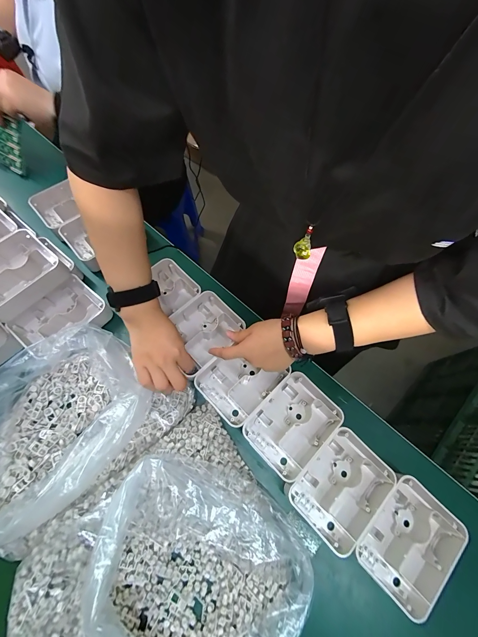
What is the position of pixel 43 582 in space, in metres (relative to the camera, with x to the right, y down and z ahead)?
(-0.208, 0.281, 0.287)

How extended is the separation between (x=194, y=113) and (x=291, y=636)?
530 mm

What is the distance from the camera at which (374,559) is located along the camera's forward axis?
0.355 meters

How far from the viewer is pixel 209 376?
439 millimetres

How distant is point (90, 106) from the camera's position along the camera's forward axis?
22.6 centimetres

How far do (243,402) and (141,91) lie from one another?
391 mm

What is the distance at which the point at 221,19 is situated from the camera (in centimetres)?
16.6

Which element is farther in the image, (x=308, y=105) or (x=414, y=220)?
(x=414, y=220)

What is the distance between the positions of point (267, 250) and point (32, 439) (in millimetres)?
423

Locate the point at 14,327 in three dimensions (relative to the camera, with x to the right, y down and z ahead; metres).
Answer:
(-0.352, 0.014, 0.422)

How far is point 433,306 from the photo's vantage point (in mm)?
272

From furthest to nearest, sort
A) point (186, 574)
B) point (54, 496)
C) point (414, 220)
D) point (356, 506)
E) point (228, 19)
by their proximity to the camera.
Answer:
point (356, 506) > point (186, 574) > point (54, 496) > point (414, 220) > point (228, 19)

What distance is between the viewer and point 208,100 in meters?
0.219

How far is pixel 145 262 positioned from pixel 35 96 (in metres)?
0.408

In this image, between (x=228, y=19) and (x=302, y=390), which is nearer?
(x=228, y=19)

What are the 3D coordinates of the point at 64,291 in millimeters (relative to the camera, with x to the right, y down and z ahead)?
(-300, -47, 464)

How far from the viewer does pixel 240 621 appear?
0.305 meters

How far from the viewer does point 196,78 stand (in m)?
0.206

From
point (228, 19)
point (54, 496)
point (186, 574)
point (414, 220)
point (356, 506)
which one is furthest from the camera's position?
point (356, 506)

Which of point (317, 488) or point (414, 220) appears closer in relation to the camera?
point (414, 220)

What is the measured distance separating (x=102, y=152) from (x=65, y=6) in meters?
0.094

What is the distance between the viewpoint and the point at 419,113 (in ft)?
0.490

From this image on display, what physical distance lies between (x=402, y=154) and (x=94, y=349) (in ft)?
1.346
